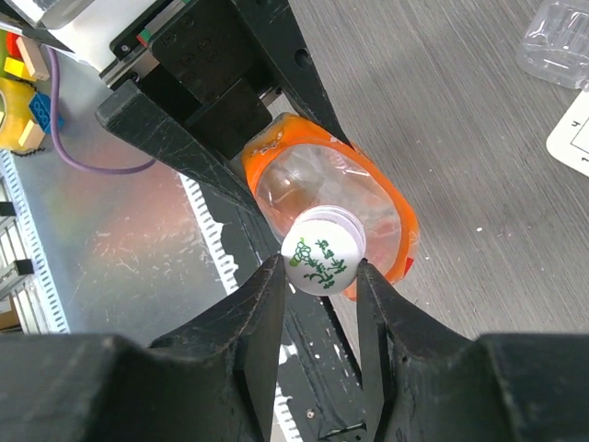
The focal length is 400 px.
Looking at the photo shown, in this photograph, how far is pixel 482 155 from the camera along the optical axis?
1.297ft

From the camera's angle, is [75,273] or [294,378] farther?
[75,273]

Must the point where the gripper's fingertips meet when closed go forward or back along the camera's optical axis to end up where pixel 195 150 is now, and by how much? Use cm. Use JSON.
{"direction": "forward", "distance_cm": 4.3}

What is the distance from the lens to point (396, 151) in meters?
0.438

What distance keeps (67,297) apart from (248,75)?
2.127 ft

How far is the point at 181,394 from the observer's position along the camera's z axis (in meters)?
0.051

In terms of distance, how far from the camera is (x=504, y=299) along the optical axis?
0.389 m

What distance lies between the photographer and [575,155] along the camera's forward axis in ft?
1.162

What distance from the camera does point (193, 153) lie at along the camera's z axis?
19.3cm

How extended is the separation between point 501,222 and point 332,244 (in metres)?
0.316

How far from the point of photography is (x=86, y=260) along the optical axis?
683mm

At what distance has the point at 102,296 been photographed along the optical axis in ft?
2.187

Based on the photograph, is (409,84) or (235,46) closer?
(235,46)

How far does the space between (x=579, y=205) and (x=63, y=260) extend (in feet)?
2.492

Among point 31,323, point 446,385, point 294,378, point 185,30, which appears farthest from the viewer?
point 31,323

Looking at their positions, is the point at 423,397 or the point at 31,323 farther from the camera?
the point at 31,323

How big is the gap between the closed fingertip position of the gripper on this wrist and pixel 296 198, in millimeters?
44

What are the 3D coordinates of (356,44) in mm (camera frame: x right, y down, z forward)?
(73, -205, 457)

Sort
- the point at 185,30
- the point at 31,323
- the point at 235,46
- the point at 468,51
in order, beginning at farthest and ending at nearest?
1. the point at 31,323
2. the point at 468,51
3. the point at 235,46
4. the point at 185,30

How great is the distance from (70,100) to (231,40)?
24.29 inches

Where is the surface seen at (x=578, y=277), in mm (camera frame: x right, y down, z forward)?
(272, 54, 357)

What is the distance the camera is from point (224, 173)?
202 mm

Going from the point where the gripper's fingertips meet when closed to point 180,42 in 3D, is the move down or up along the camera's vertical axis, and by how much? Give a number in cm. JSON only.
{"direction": "up", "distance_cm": 9.4}

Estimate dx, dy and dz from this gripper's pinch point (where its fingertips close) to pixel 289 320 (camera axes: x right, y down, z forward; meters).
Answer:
(-0.015, 0.109, 0.358)

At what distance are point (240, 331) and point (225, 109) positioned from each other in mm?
162

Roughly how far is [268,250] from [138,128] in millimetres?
353

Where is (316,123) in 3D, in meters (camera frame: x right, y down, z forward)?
(0.012, -0.050, 0.207)
